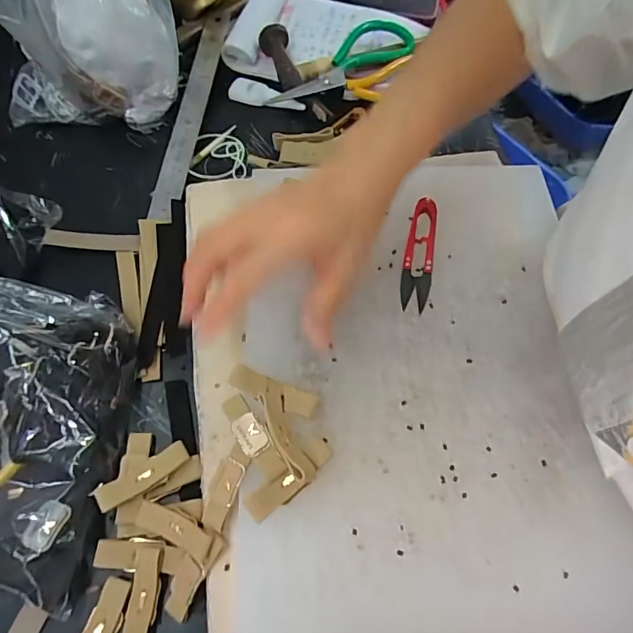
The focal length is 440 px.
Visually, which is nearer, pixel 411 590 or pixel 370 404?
pixel 411 590

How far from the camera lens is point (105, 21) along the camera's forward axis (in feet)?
1.284

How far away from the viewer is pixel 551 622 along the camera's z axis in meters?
0.242

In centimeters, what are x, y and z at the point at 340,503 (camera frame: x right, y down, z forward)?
(1.5, 11.2, 26.7)

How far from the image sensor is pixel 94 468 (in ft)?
0.974

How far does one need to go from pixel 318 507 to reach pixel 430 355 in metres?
0.127

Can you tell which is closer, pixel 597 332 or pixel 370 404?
pixel 597 332

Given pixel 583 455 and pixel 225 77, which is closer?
pixel 583 455

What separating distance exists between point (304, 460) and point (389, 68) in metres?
0.445

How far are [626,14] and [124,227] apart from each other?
0.396 m

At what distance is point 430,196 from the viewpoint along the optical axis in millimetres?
373

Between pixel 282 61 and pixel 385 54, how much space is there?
11.6cm

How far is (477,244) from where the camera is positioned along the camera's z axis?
1.174ft

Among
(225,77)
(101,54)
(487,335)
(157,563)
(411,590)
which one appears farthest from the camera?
(225,77)

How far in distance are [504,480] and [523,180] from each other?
0.856 ft

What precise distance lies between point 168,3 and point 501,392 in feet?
1.455

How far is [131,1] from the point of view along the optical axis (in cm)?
39.1

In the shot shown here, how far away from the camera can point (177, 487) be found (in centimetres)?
30.7

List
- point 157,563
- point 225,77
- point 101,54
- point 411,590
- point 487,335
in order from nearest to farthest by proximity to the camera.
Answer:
point 411,590 → point 157,563 → point 487,335 → point 101,54 → point 225,77

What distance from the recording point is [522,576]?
0.252 metres

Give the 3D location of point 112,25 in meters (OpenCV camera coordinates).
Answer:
(-0.180, -0.256, 0.393)

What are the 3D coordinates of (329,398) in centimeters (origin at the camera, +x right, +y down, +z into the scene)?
(0.9, 5.5, 29.6)

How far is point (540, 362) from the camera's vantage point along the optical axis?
31.4cm
